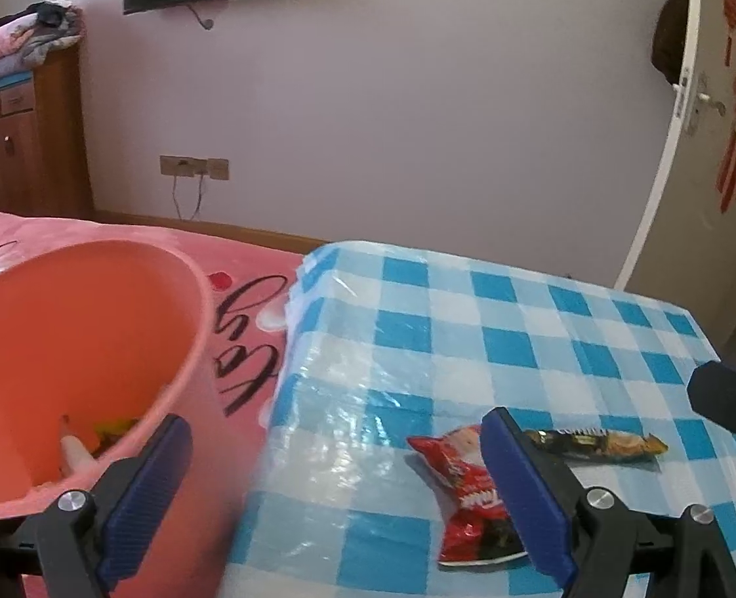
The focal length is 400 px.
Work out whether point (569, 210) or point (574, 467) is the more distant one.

It's point (569, 210).

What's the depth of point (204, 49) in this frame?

Roughly 123.5 cm.

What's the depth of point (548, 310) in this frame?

It's about 46.3 cm away.

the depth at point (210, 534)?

About 19.4 cm from the camera.

